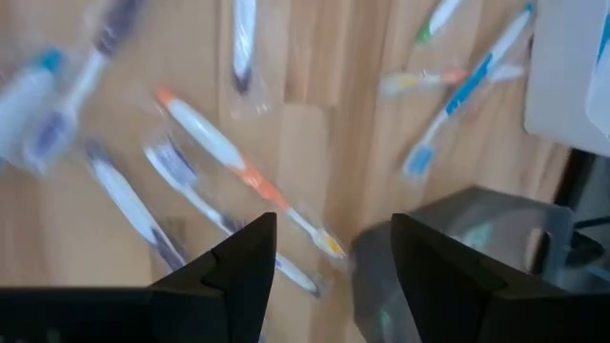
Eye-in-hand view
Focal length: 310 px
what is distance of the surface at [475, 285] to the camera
The depth is 6.1 centimetres.
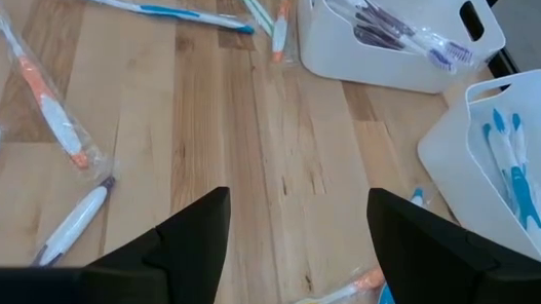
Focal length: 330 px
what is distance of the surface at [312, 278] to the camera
The depth is 25.6 centimetres.
